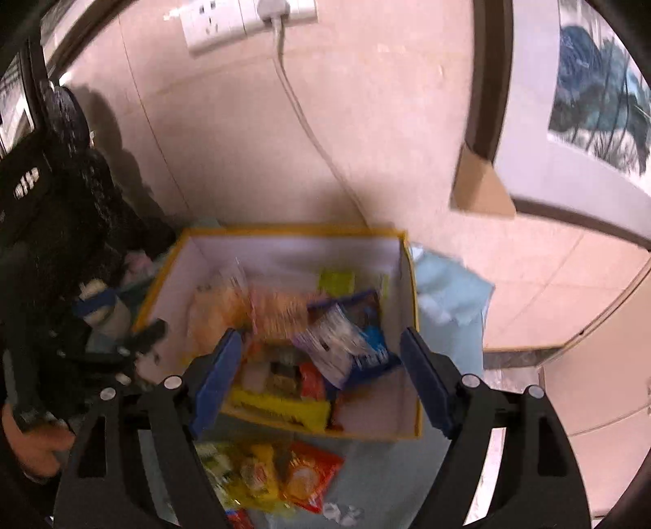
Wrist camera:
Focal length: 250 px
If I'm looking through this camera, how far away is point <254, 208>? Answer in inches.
16.3
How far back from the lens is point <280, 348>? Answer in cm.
31.1
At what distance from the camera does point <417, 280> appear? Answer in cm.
36.0
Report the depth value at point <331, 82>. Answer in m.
0.231
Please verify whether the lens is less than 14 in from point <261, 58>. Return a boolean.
True
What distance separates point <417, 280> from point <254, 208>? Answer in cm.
29.1
